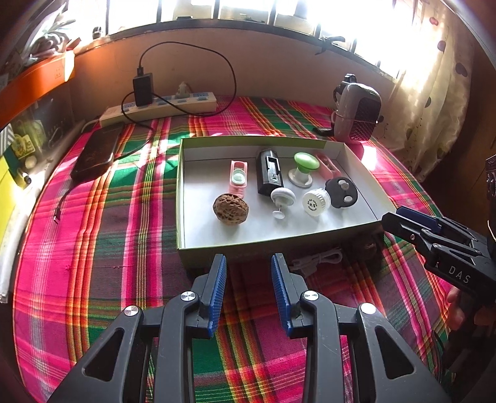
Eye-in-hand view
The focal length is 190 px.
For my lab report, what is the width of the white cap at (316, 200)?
It's about 3.1 cm across.
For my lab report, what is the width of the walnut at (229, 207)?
It's about 3.1 cm across.
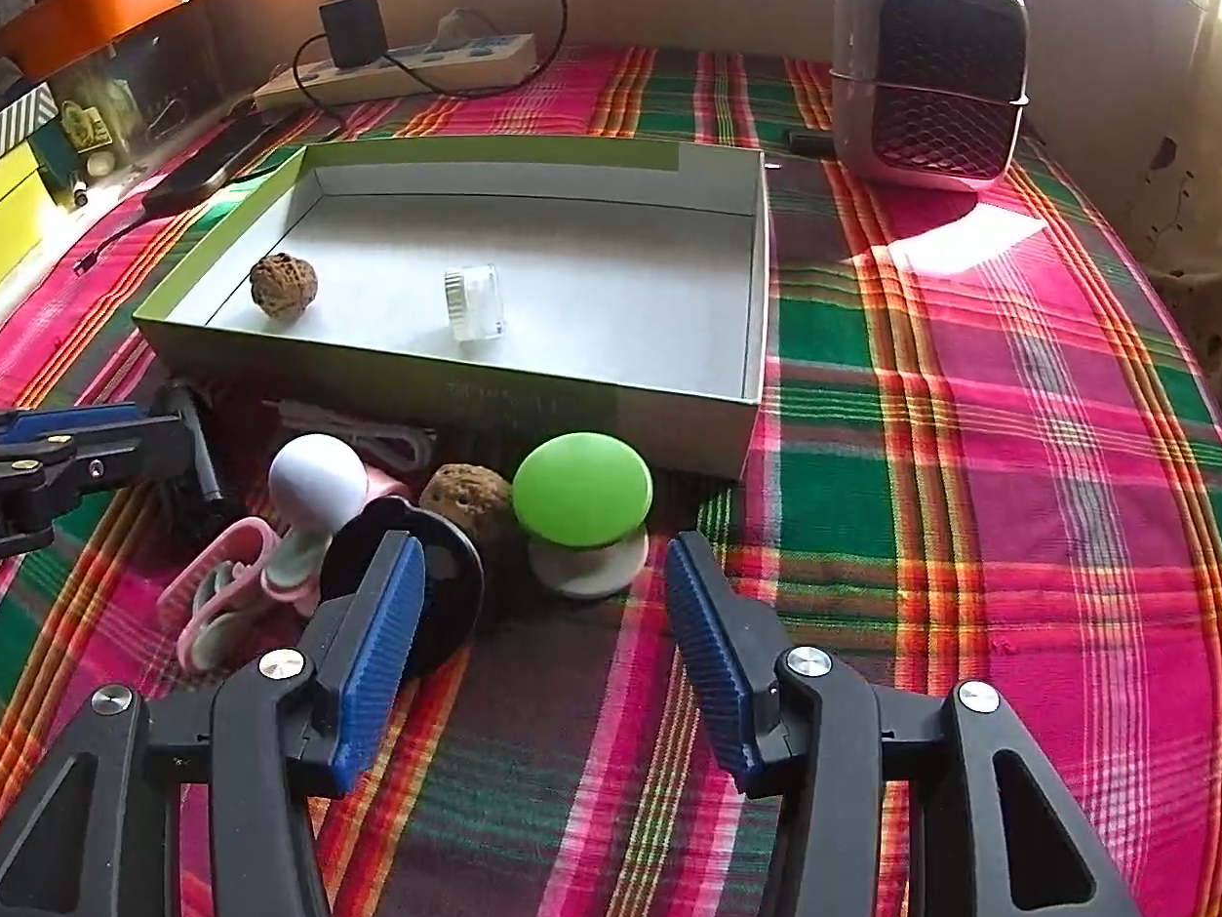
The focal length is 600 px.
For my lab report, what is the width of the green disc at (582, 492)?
It's about 3.3 cm across.
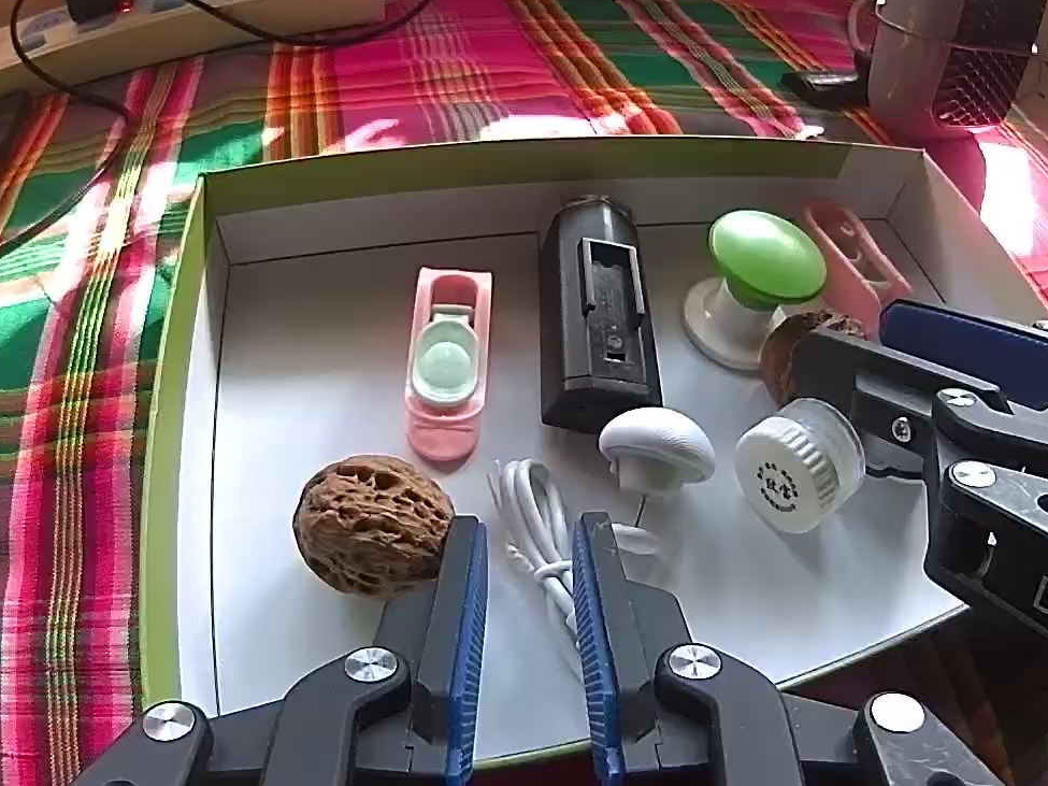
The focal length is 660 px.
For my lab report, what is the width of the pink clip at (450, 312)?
It's about 1.7 cm across.
